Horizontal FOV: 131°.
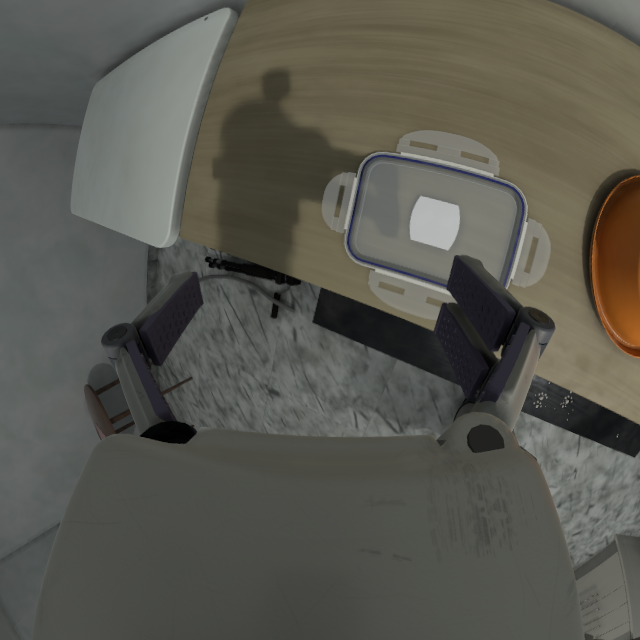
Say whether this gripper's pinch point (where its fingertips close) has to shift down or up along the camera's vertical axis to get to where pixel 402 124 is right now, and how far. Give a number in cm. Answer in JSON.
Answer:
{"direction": "up", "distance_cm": 14.9}

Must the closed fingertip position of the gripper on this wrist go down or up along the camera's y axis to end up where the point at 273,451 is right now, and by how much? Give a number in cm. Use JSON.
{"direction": "down", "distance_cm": 3.6}

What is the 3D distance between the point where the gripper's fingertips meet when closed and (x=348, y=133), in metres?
0.172

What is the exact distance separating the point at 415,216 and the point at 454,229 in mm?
33

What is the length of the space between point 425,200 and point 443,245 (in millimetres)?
38

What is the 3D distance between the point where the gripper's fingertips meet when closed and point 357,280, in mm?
118

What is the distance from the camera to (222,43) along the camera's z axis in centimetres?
23.4

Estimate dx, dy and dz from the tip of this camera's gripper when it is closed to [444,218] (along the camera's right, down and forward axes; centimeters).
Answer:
(9.5, -6.4, 6.2)

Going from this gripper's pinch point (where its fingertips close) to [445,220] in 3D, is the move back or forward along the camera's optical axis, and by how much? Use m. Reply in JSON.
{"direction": "forward", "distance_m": 0.062}

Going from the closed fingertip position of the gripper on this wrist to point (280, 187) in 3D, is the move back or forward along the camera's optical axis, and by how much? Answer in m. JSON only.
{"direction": "forward", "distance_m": 0.121}

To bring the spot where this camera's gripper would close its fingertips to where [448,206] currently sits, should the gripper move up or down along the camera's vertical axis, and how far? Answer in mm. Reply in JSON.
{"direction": "up", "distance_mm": 73}

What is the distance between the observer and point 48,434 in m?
1.210

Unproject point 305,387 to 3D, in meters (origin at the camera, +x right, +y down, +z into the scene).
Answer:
(-0.077, 0.358, 1.448)

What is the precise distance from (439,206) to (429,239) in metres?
0.028

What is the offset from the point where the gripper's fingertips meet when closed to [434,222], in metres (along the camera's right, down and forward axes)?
(0.088, -0.061, 0.066)

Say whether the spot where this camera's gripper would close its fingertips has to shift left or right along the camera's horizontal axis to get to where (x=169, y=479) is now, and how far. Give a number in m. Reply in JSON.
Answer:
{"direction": "left", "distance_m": 0.022}

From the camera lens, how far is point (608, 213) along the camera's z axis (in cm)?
12.4

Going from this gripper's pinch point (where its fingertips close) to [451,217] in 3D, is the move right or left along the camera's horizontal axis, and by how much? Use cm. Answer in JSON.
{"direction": "right", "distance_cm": 10.0}

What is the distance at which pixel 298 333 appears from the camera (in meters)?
1.381

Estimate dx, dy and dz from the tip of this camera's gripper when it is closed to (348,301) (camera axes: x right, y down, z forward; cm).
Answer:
(7.2, -3.3, 58.7)
